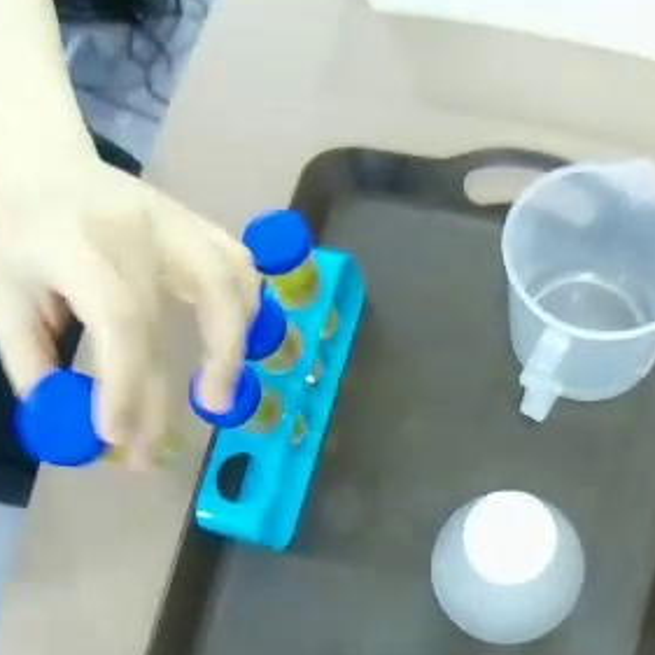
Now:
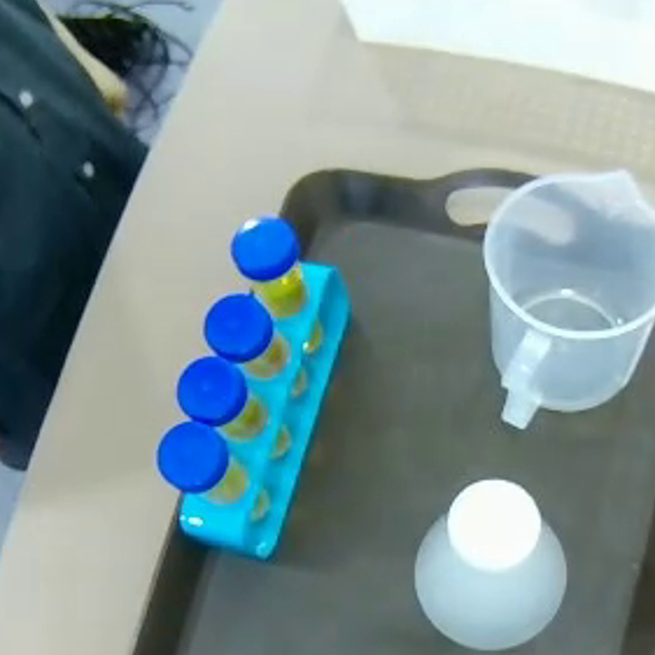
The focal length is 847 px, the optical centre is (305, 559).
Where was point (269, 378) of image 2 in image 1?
[283, 372]
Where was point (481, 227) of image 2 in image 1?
[500, 209]
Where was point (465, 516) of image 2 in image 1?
[479, 531]
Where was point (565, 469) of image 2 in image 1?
[584, 460]
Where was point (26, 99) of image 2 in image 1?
moved
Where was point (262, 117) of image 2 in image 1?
[273, 90]
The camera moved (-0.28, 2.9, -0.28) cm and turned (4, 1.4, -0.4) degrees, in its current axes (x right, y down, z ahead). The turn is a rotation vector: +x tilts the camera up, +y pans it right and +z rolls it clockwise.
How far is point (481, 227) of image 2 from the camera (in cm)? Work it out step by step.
Same point in image 1: (500, 209)
Lens distortion: too large to triangulate
Depth by eye ≈ 51.4 cm
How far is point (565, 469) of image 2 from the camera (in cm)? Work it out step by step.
Same point in image 1: (584, 460)
Lens distortion: too large to triangulate
Depth by eye ≈ 47.8 cm
